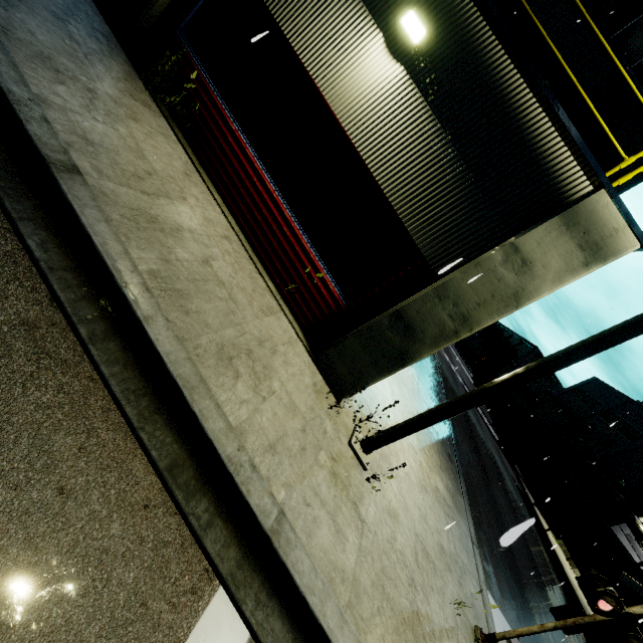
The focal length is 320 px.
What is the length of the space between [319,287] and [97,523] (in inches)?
179

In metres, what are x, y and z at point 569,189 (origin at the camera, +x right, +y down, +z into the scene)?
(3.59, -1.92, 4.66)

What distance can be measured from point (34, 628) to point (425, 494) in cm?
670

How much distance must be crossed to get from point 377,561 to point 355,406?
251cm

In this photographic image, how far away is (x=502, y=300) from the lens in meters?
4.93

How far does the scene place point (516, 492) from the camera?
2452cm

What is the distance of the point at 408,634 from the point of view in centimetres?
386

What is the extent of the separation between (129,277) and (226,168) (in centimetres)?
396

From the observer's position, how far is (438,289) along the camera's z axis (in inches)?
204

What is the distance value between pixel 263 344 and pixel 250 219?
284 centimetres

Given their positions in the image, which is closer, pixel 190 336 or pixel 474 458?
pixel 190 336

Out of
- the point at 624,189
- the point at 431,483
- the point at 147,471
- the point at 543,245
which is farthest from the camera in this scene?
the point at 624,189

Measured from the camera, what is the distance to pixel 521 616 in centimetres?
902

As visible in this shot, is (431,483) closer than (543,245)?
No

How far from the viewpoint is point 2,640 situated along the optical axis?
159cm

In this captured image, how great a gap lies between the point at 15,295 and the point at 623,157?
23.6ft

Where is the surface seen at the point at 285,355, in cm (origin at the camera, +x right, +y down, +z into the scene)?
(-55, 52, 494)

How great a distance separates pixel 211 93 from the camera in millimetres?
6023

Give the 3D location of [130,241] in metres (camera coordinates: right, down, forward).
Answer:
(-2.02, -0.84, 3.40)

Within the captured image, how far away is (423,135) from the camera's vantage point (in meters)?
5.10

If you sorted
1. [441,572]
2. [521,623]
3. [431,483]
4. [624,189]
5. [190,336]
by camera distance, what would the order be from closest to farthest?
[190,336] → [441,572] → [431,483] → [521,623] → [624,189]

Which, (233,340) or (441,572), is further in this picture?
(441,572)

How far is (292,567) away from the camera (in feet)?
9.59
